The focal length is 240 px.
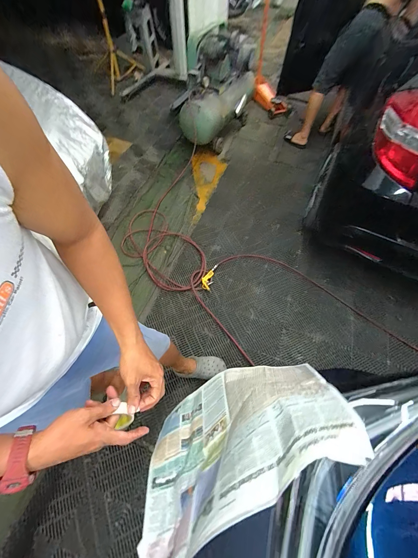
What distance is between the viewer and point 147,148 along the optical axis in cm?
238.6

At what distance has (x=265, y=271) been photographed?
1.685 m

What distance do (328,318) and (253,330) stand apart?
1.647ft

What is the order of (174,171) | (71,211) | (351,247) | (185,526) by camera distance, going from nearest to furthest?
(71,211), (185,526), (351,247), (174,171)

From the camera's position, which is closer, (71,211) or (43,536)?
(71,211)

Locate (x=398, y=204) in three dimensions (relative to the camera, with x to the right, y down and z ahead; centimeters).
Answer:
(91.9, -36.3, 114.9)

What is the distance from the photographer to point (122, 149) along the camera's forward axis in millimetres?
2357

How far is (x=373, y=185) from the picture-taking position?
118.3 centimetres

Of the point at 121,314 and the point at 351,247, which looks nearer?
the point at 121,314

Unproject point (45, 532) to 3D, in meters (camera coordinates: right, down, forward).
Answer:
(-0.675, 1.048, 0.977)

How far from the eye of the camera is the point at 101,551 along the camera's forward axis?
961 mm

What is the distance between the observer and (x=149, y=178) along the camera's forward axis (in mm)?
2110

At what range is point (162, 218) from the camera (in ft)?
6.156

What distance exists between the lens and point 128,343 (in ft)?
1.511

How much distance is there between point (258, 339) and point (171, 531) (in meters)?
0.950

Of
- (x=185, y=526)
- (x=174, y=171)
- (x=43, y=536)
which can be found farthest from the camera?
(x=174, y=171)

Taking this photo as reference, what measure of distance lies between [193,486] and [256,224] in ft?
5.892

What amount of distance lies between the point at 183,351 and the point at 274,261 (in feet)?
2.950

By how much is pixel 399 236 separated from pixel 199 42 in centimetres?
196.1

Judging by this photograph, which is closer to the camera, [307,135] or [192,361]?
[192,361]

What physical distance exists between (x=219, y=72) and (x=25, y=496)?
10.016ft

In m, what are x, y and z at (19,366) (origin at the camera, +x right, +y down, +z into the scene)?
(-0.263, 0.121, 0.328)

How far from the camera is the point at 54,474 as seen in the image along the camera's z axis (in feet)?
3.525
